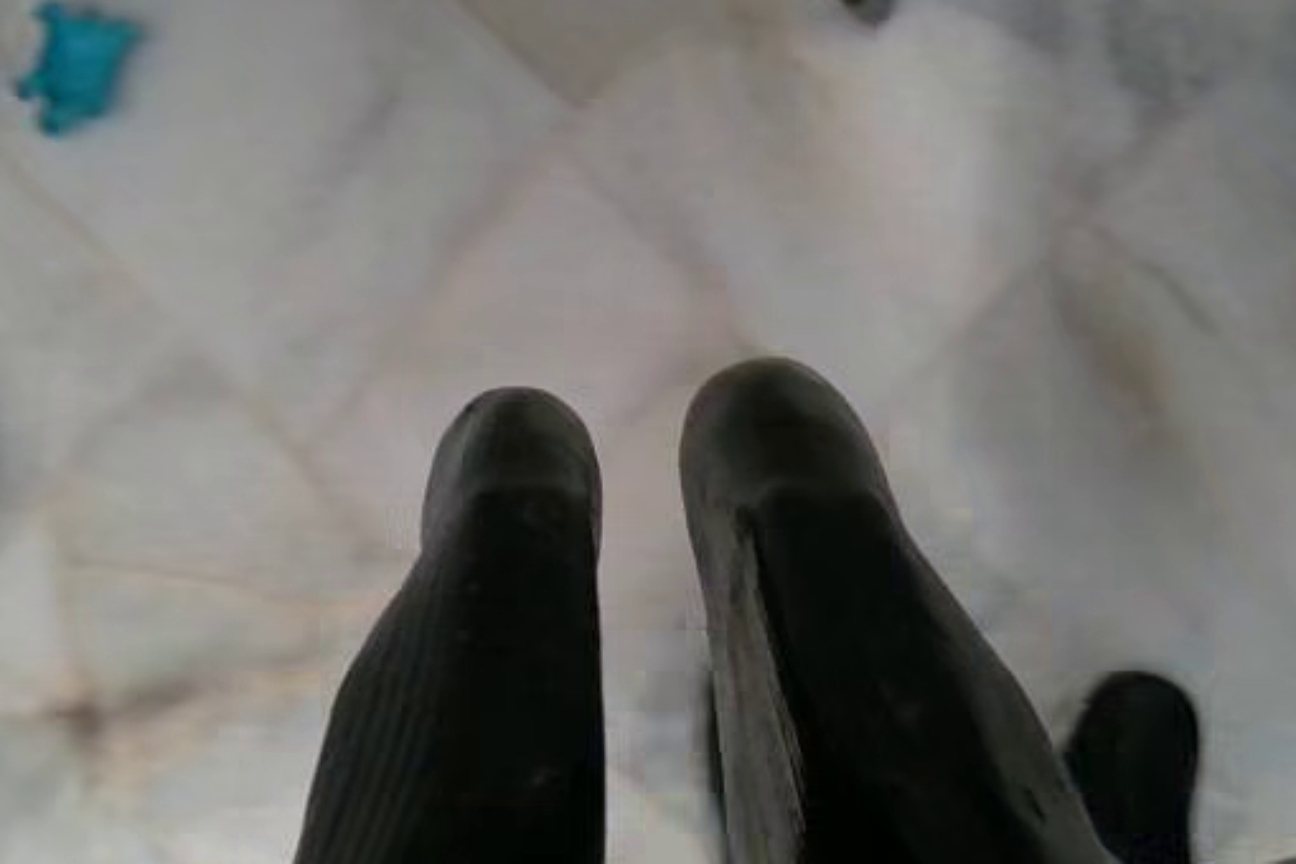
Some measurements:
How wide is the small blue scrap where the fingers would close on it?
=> Probably around 2.7 inches.
